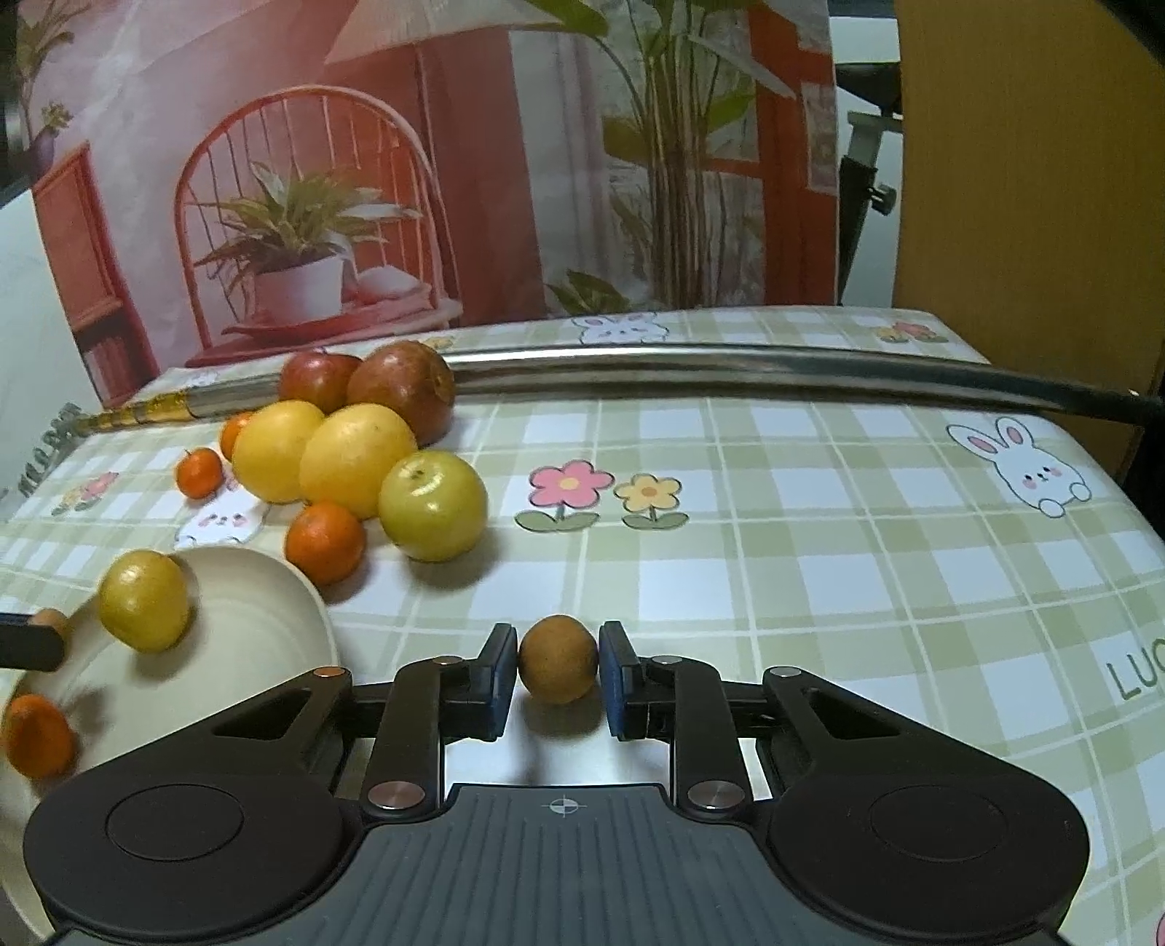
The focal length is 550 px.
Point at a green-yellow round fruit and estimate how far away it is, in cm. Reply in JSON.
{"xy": [435, 503], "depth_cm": 21.3}
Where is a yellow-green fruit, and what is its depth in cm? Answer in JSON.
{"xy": [269, 448], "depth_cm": 26.1}
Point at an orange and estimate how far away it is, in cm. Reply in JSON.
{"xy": [325, 537], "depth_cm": 22.0}
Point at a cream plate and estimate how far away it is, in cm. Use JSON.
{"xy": [261, 629], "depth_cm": 20.5}
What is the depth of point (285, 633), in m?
0.201
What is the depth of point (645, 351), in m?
0.320
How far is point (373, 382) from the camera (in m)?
0.278
